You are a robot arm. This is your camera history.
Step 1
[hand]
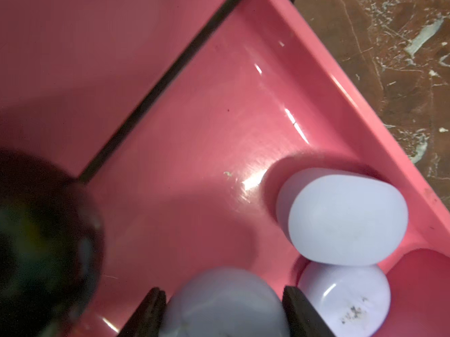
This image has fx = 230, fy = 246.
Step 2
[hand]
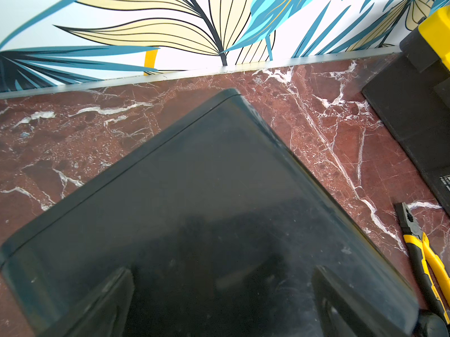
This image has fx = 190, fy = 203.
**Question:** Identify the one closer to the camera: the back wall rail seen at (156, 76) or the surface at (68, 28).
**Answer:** The closer one is the surface at (68, 28).

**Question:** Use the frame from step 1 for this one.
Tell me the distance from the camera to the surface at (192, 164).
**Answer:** Approximately 11cm.

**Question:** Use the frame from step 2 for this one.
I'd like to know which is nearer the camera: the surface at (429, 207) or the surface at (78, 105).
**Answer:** The surface at (78, 105) is in front.

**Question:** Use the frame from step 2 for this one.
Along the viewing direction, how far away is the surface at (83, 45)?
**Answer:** Looks like 29cm.

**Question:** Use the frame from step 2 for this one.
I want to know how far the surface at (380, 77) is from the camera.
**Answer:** 38cm.

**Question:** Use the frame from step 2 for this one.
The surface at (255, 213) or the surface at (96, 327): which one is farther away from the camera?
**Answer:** The surface at (255, 213) is more distant.

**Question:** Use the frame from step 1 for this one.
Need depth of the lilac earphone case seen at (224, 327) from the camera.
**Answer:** I'd estimate 8cm.

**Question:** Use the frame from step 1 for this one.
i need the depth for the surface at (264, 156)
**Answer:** I'd say 12cm.

